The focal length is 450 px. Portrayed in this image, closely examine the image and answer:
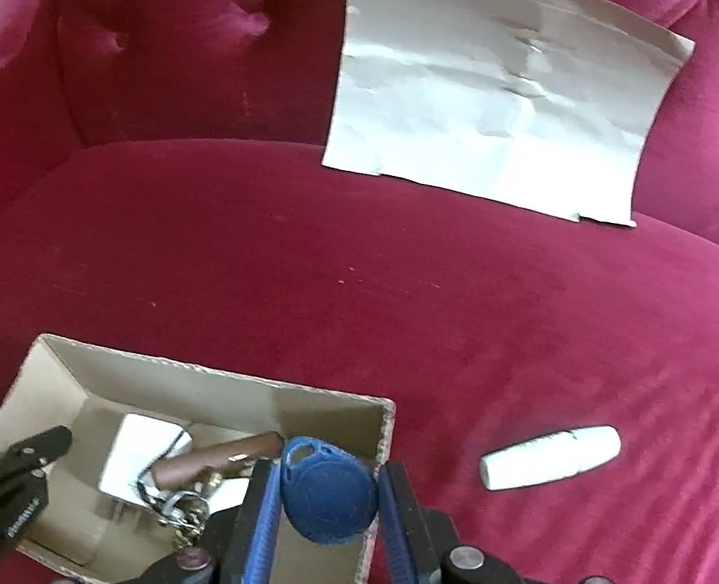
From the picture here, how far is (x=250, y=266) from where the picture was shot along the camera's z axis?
33.3 cm

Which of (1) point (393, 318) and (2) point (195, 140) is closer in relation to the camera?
(1) point (393, 318)

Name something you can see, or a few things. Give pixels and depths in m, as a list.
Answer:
- cardboard box [201, 386]: 0.214 m
- blue key fob [328, 494]: 0.105 m

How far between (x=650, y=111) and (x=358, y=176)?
29.8 centimetres

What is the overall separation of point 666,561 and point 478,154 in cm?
36.3

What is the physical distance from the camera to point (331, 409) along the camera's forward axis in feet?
0.670

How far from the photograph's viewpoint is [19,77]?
0.385 metres

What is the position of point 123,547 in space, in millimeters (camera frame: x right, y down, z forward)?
(-133, 140, 194)

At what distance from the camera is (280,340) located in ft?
0.952

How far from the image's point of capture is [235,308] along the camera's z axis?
1.007 feet

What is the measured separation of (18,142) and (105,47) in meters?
0.159

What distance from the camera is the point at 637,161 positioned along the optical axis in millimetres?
375

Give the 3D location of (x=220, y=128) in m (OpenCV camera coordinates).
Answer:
(-0.155, -0.193, 0.474)

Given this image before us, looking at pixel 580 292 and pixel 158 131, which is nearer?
pixel 580 292

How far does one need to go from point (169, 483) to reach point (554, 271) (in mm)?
308

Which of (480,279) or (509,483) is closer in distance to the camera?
(509,483)

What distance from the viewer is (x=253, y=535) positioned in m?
0.075

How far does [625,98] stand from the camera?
34.0 centimetres
